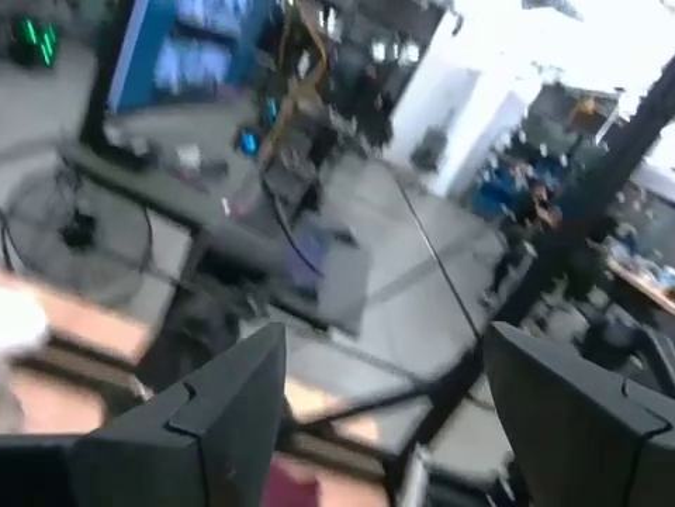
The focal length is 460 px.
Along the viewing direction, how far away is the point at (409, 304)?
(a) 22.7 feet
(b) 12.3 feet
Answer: b
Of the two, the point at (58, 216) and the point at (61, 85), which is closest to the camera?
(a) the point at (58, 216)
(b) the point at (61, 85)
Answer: a
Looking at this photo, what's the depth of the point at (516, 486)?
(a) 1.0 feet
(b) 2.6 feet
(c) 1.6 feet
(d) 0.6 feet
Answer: b
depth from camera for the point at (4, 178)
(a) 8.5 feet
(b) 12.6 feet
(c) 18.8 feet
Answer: a
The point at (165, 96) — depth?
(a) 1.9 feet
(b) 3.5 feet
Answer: b
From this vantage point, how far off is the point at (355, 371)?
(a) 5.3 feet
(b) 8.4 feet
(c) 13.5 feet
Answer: b
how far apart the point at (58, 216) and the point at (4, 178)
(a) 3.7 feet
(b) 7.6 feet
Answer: a
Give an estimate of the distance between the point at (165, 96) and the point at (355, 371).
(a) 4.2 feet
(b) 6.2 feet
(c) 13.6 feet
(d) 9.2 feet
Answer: b
